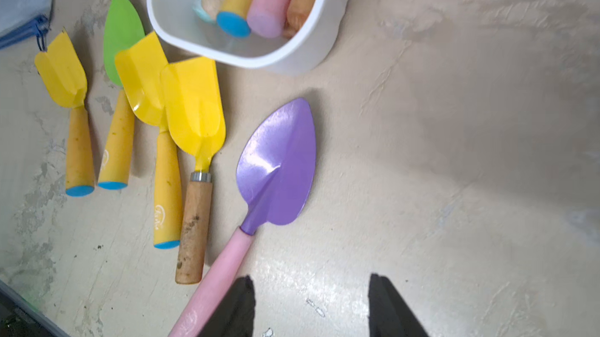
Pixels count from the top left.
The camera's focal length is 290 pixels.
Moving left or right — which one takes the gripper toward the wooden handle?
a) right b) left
b) left
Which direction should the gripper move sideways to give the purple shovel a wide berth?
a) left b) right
b) right
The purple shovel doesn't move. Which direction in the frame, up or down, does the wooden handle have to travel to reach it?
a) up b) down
a) up
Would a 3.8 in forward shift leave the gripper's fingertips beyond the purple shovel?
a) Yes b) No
b) No
